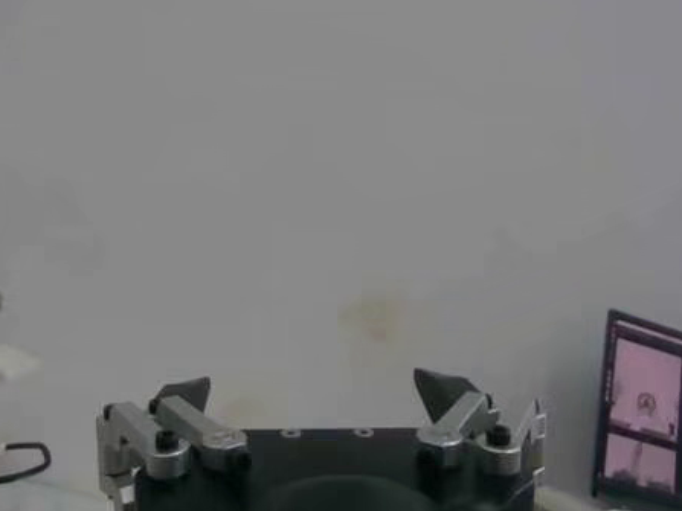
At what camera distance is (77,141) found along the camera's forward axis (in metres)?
0.650

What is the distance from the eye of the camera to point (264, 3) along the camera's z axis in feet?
2.332

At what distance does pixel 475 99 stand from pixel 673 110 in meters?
0.348

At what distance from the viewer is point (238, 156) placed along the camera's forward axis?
0.689 m

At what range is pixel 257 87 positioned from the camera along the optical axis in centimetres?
70.2

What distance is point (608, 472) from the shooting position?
0.691 meters

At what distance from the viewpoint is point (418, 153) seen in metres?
0.754

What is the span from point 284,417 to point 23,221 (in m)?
0.439

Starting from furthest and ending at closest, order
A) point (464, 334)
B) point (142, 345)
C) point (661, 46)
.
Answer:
point (661, 46)
point (464, 334)
point (142, 345)

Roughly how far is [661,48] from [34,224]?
3.289 feet

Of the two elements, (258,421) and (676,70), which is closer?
(258,421)

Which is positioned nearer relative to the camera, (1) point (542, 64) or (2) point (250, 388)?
(2) point (250, 388)

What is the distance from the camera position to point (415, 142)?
2.472 feet

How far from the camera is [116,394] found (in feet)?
2.048

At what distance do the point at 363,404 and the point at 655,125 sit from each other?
0.648m

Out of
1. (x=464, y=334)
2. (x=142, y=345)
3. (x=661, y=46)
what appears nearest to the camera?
(x=142, y=345)

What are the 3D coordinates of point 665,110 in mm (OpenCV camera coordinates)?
(522, -233, 867)

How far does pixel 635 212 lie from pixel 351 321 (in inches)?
19.42

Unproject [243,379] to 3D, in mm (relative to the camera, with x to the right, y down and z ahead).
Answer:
(-133, 167, 666)

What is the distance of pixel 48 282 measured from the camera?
24.99 inches

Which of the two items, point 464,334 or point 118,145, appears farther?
point 464,334

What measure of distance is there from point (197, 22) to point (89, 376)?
50.3 cm

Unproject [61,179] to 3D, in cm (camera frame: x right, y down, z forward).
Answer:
(-37.6, -10.3, 64.4)
